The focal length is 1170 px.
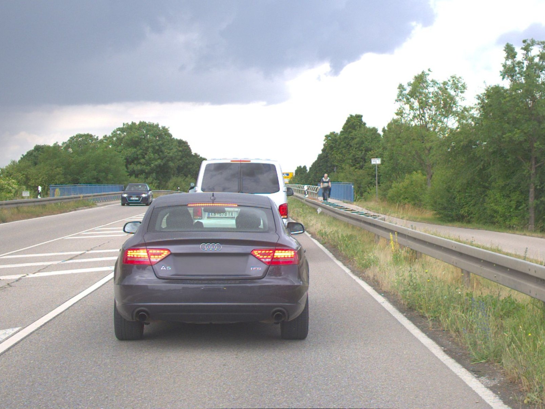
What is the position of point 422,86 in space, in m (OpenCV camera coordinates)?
(6.54, -5.12, 50.71)

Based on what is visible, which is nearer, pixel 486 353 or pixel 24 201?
pixel 486 353

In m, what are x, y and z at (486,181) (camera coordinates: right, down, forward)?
(8.07, -0.84, 43.85)

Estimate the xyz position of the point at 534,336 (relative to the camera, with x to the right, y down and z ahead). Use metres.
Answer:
(2.20, 1.10, 9.76)

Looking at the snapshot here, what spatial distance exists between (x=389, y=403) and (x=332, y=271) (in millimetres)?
11735

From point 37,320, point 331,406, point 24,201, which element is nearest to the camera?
point 331,406

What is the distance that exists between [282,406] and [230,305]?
2.24 metres

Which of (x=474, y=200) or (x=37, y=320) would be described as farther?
(x=474, y=200)

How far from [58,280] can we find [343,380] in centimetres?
989

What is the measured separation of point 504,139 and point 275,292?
28.6 metres

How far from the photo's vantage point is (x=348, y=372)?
374 inches

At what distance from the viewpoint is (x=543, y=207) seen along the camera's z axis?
36504mm

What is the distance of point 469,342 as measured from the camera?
1067 centimetres

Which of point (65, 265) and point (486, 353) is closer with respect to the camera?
point (486, 353)

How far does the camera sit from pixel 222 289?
10.1m

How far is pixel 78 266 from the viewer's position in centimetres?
2084

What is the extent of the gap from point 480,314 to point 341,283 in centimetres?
630

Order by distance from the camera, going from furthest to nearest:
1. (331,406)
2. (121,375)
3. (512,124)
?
(512,124) > (121,375) > (331,406)

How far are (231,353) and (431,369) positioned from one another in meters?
1.84

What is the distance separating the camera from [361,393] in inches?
333

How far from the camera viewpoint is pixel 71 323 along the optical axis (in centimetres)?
1250

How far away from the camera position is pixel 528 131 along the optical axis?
114ft

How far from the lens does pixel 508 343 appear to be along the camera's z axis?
9808 mm
